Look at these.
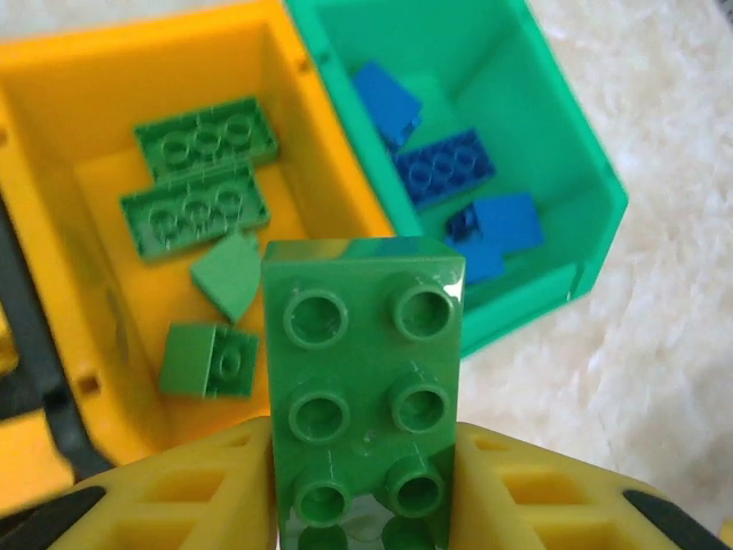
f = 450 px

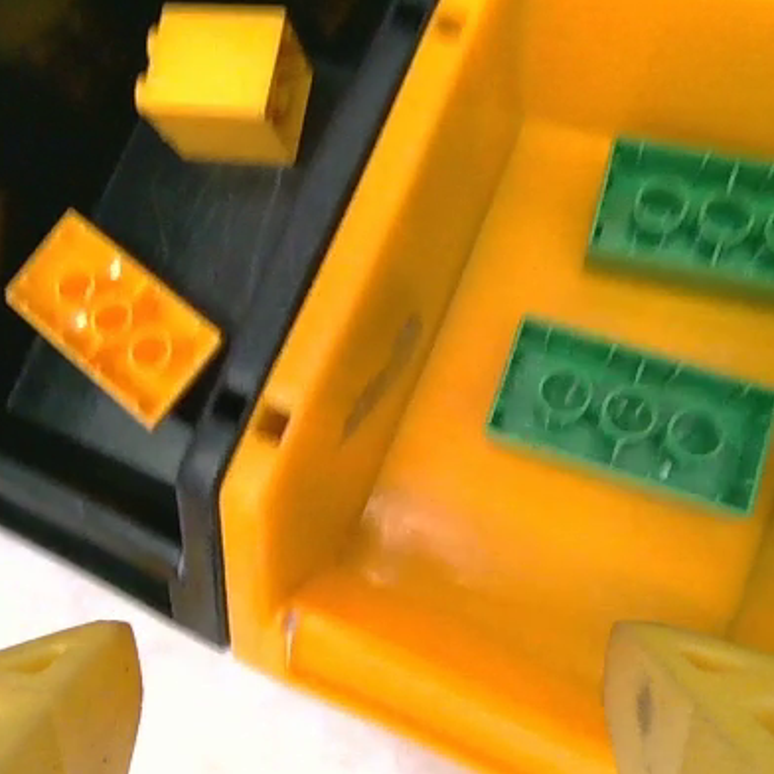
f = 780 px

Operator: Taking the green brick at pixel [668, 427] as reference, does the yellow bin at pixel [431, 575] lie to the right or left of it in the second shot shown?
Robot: Left.
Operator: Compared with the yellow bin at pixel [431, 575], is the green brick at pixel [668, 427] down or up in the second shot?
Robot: Up.
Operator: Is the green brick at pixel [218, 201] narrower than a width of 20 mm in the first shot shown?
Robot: Nope.
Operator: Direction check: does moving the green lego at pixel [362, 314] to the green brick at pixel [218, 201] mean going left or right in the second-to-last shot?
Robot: Left.
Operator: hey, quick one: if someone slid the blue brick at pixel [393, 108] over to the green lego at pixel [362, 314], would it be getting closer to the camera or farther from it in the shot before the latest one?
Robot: Closer.
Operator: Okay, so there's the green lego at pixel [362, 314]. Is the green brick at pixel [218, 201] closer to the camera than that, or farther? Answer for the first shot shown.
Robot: Farther.
